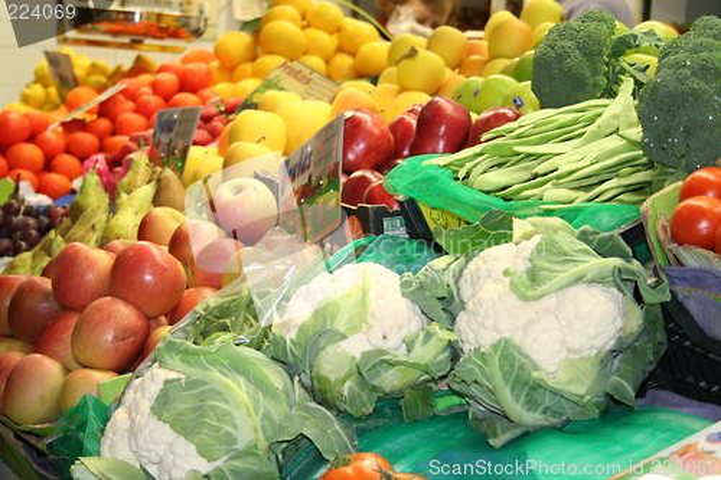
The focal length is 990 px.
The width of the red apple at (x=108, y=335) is eight centimetres.
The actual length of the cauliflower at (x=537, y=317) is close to fifteen centimetres.
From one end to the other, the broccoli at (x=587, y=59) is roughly seventeen centimetres.
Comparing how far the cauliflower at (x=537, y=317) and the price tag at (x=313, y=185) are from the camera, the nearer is the cauliflower.
